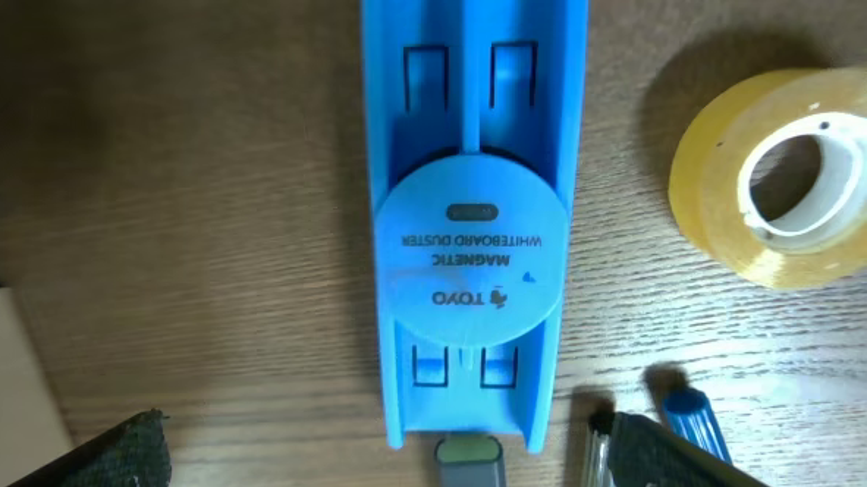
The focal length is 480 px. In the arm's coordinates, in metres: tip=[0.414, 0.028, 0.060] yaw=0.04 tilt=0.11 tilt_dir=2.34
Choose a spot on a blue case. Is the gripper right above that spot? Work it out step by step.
Blue case: pixel (474, 60)
Spot straight below the gripper: (404, 331)
Error right in the picture ≈ 0.016 m
Error up in the picture ≈ 0.071 m
Picture right, in the arm's axes = (cos(yaw), sin(yaw)) = (cos(0.04), sin(0.04)) = (0.999, 0.040)
Picture up, in the arm's axes = (-sin(yaw), cos(yaw)) = (-0.040, 0.999)
Move = error right × picture right + error up × picture up = 0.016 × (0.999, 0.040) + 0.071 × (-0.040, 0.999) = (0.013, 0.072) m
Goal = tip + move = (0.414, 0.028) + (0.013, 0.072) = (0.427, 0.100) m
Distance to move = √(0.013² + 0.072²) = 0.073 m
Lined up (within 0.02 m)? 0.073 ≥ 0.02, so no
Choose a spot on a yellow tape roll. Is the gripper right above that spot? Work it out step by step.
Yellow tape roll: pixel (800, 250)
Spot straight below the gripper: (404, 331)
Error right in the picture ≈ 0.107 m
Error up in the picture ≈ 0.024 m
Picture right, in the arm's axes = (cos(yaw), sin(yaw)) = (cos(0.04), sin(0.04)) = (0.999, 0.040)
Picture up, in the arm's axes = (-sin(yaw), cos(yaw)) = (-0.040, 0.999)
Move = error right × picture right + error up × picture up = 0.107 × (0.999, 0.040) + 0.024 × (-0.040, 0.999) = (0.106, 0.028) m
Goal = tip + move = (0.414, 0.028) + (0.106, 0.028) = (0.520, 0.056) m
Distance to move = √(0.106² + 0.028²) = 0.110 m
Lined up (within 0.02 m)? 0.110 ≥ 0.02, so no
